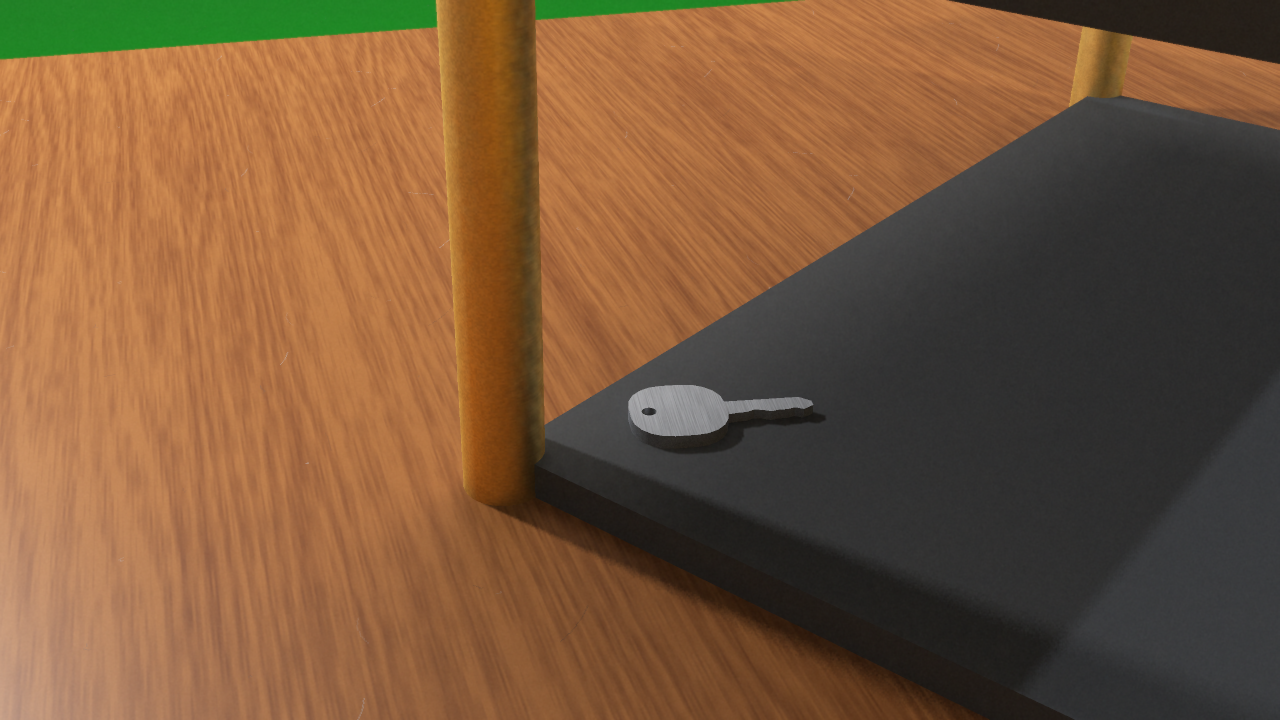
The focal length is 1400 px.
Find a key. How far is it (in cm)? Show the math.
Location: (699, 414)
Opposite edges: (628, 417), (805, 417)
Apparent size = 805 - 628 = 177 px
Real size: about 4.9 cm
Depth = focal length * real size / apparent size = 1400 * 4.9 / 177 = 38.8 cm
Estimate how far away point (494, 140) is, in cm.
31.3
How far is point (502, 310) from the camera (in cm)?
33.4
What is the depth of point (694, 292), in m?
0.471
